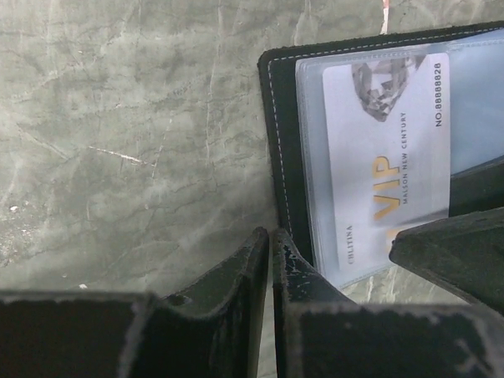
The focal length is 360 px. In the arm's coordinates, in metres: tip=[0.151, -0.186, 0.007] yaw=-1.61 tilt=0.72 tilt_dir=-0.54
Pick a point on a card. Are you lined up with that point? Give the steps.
Card: pixel (387, 94)
Where the gripper would land if lowered vertically: (266, 230)
Offset right in the image: about 0.045 m
Offset up in the image: about 0.056 m
Image right, in the arm's axes = (cos(yaw), sin(yaw)) = (cos(-1.61), sin(-1.61)) = (-0.039, -0.999)
Image up, in the arm's axes = (-sin(yaw), cos(yaw)) = (0.999, -0.039)
Move = offset right * image right + offset up * image up = 0.045 * (-0.039, -0.999) + 0.056 * (0.999, -0.039) = (0.054, -0.047) m
Goal = tip + move = (0.151, -0.186) + (0.054, -0.047) = (0.205, -0.233) m
Length of the move = sqrt(0.054^2 + (-0.047)^2) = 0.072 m
Lined up (within 0.02 m)? 0.072 >= 0.02, so no
